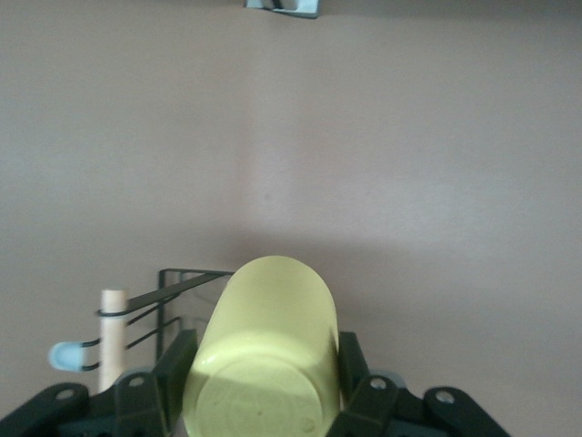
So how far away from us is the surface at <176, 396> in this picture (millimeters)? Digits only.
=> 126
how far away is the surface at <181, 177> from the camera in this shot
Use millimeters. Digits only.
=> 395
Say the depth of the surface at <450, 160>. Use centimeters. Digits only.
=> 34.4
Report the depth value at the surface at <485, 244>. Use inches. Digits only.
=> 13.3
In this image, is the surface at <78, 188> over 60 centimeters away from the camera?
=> No
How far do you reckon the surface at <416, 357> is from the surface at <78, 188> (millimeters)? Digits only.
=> 424
